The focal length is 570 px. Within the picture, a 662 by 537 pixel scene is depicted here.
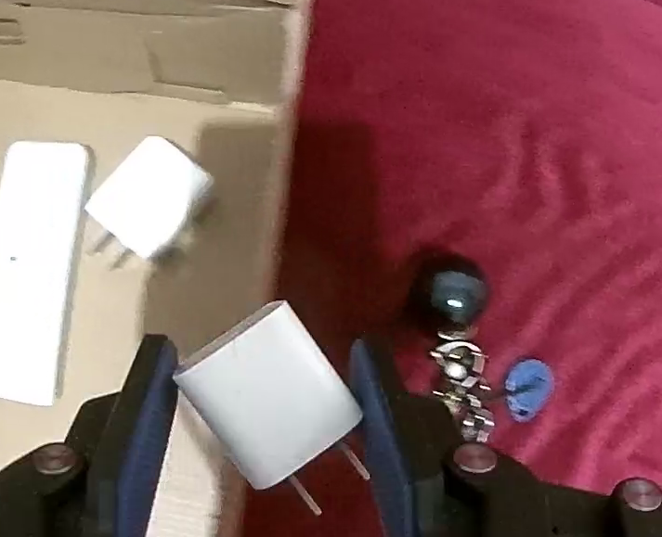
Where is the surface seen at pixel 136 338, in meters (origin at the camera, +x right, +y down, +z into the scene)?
(-0.094, 0.036, 0.266)

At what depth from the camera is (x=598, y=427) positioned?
0.960ft

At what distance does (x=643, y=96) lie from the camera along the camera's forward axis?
33.9 centimetres

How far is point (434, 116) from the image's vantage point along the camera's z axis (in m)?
0.314

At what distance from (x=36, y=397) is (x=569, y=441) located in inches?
10.87

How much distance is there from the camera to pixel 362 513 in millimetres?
269

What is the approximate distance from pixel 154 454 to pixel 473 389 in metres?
0.216

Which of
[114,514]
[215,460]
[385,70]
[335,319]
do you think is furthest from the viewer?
[385,70]

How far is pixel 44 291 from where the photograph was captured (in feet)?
0.817

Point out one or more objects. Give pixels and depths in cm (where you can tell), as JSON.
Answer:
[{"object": "blue fob", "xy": [527, 381], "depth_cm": 28.7}, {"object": "open cardboard box", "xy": [286, 117]}, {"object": "white plug adapter", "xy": [151, 210], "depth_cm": 25.4}, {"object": "long white bar", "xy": [31, 274], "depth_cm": 24.8}, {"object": "dark ball", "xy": [448, 293], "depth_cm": 25.3}]

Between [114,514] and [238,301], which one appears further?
[238,301]

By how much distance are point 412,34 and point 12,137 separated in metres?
0.245

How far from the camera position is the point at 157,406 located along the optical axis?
0.321 ft

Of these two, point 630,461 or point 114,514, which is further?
point 630,461

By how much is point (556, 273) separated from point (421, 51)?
15.2cm

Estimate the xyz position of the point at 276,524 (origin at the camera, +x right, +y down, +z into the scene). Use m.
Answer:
(-0.024, 0.127, 0.262)

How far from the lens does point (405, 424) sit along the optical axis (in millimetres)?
91

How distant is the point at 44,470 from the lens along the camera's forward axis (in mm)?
71
